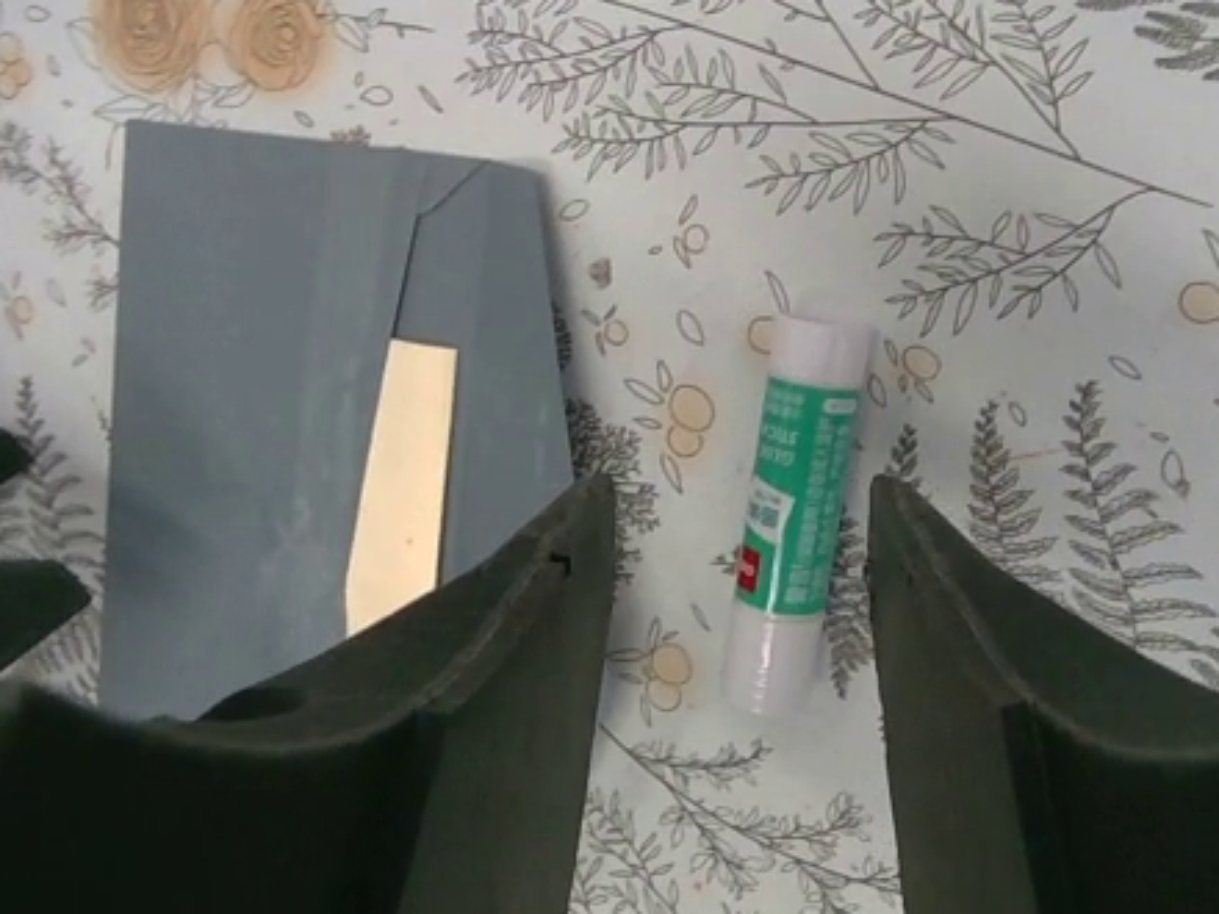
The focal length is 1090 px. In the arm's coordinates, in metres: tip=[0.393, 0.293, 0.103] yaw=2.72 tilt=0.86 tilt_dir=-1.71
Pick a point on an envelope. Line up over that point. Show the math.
Envelope: at (283, 258)
Going straight down, the gripper lands at: (858, 436)
Gap right in the picture ≈ -0.151 m
Gap up in the picture ≈ 0.038 m
Picture right, in the arm's axes = (cos(yaw), sin(yaw)) = (cos(2.72), sin(2.72)) = (-0.912, 0.409)
Picture up, in the arm's axes = (-sin(yaw), cos(yaw)) = (-0.409, -0.912)
Move = gap right * picture right + gap up * picture up = -0.151 * (-0.912, 0.409) + 0.038 * (-0.409, -0.912) = (0.122, -0.096) m
New position = tip + move = (0.393, 0.293) + (0.122, -0.096) = (0.515, 0.197) m
Distance to move = sqrt(0.122^2 + (-0.096)^2) = 0.155 m
Lined up before moving (within 0.02 m)? 0.155 >= 0.02, so no
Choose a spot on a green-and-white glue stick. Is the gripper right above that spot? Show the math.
Green-and-white glue stick: at (807, 416)
Going straight down, the gripper lands at: (858, 436)
Gap right in the picture ≈ -0.009 m
Gap up in the picture ≈ 0.005 m
Picture right, in the arm's axes = (cos(yaw), sin(yaw)) = (cos(2.72), sin(2.72)) = (-0.912, 0.409)
Picture up, in the arm's axes = (-sin(yaw), cos(yaw)) = (-0.409, -0.912)
Move = gap right * picture right + gap up * picture up = -0.009 * (-0.912, 0.409) + 0.005 * (-0.409, -0.912) = (0.006, -0.008) m
New position = tip + move = (0.393, 0.293) + (0.006, -0.008) = (0.399, 0.285) m
Distance to move = sqrt(0.006^2 + (-0.008)^2) = 0.010 m
Lined up (within 0.02 m)? 0.010 < 0.02, so yes
